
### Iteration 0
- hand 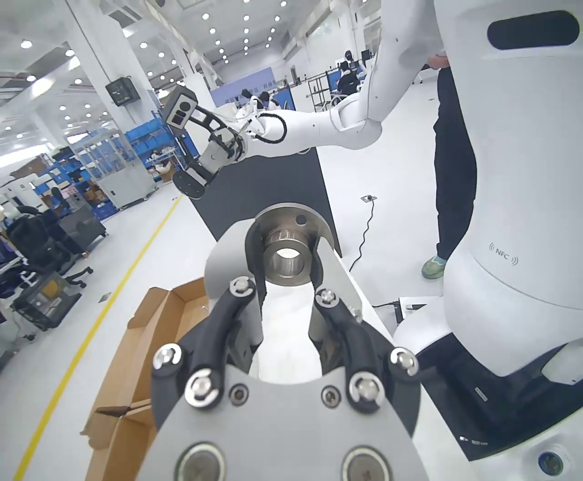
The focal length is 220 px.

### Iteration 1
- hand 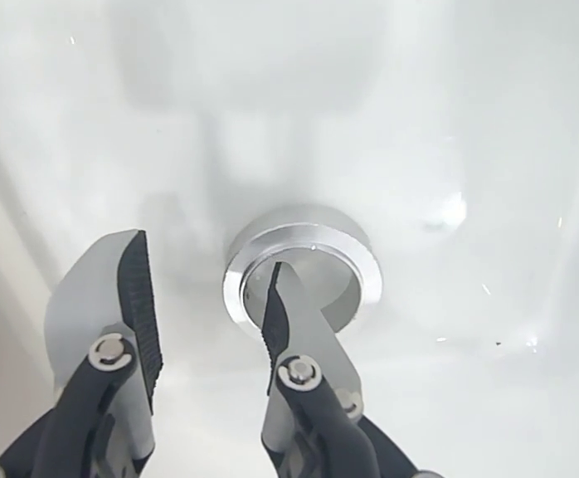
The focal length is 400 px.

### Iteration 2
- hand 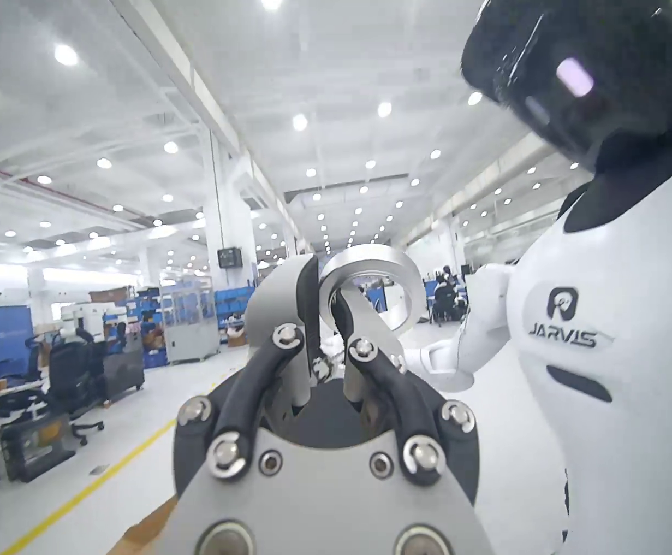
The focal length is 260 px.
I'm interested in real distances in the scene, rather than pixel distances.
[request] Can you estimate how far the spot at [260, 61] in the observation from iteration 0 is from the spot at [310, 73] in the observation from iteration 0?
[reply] 1.50 m
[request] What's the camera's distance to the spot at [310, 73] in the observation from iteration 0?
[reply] 6.21 m
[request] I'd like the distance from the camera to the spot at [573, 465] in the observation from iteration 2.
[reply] 0.28 m
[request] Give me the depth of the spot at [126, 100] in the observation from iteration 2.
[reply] 4.17 m
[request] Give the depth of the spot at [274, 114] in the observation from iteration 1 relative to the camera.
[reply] 0.14 m
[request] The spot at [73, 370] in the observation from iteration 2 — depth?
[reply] 2.44 m
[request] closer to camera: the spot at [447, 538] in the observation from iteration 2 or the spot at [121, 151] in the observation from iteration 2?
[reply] The spot at [447, 538] in the observation from iteration 2
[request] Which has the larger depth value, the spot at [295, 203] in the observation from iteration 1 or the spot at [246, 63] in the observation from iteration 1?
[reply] The spot at [295, 203] in the observation from iteration 1
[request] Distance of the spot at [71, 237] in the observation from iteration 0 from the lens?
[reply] 3.32 m
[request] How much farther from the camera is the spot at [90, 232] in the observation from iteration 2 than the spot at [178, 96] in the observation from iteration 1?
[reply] 7.06 m
